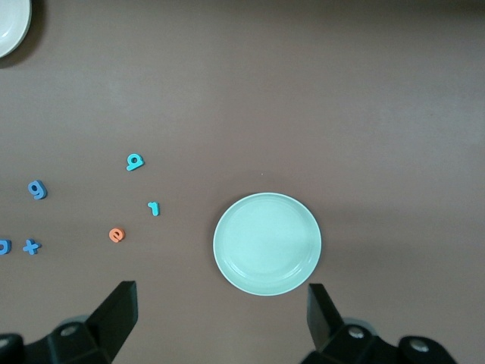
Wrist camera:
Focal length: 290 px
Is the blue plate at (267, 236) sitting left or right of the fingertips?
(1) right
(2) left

(1)

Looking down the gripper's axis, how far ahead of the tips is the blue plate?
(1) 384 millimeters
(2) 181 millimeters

(1)

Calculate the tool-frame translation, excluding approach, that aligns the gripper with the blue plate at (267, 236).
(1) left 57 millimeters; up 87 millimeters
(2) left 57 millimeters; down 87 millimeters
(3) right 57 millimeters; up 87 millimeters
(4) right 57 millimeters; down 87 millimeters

(4)

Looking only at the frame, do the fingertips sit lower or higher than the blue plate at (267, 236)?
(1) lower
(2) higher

(1)

